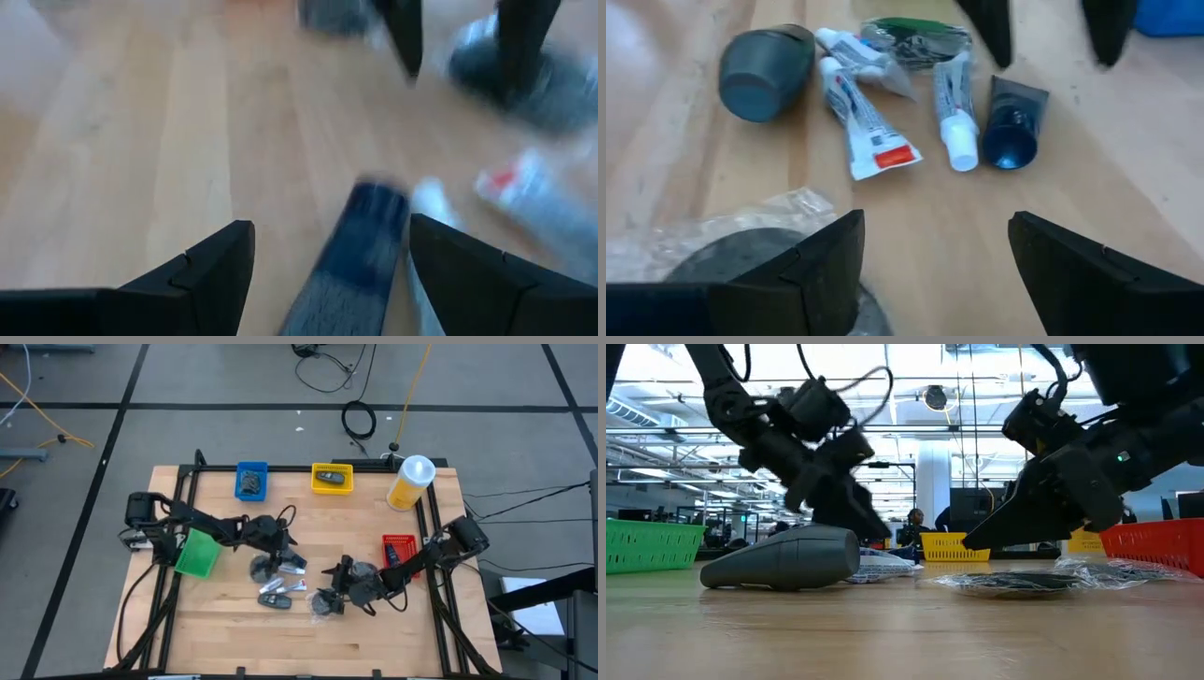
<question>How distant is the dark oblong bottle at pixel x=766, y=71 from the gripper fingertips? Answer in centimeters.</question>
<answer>11.7 centimeters.</answer>
